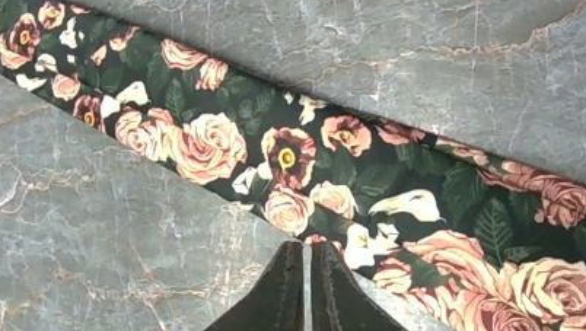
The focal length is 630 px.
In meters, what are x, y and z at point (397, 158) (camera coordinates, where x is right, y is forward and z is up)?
(0.034, 0.201, 0.002)

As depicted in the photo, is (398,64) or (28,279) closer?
(398,64)

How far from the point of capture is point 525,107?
188 millimetres

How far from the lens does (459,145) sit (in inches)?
7.82

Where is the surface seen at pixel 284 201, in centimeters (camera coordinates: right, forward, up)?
(-0.3, 22.7, -1.3)

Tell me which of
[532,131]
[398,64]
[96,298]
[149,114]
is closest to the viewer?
[532,131]

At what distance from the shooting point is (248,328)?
0.09 m

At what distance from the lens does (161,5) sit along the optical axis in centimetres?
27.2

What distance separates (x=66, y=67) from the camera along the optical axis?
0.958 ft

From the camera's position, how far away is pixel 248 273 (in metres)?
0.25

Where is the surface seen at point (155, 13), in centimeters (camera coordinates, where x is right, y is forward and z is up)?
(-5.9, 27.3, 6.5)

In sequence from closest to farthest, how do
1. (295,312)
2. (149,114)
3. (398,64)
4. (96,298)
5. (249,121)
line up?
(295,312), (398,64), (249,121), (149,114), (96,298)

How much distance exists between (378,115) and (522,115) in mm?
48

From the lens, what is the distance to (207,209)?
25.8cm

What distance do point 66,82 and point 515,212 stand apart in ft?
0.69

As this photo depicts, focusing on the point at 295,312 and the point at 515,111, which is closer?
the point at 295,312

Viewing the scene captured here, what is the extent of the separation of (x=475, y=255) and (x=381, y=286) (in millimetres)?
36

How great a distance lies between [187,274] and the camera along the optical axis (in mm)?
264

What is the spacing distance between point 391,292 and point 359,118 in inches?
2.34

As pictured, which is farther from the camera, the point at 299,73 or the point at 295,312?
the point at 299,73

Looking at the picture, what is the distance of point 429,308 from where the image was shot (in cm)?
19.8

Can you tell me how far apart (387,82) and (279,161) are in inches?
1.85
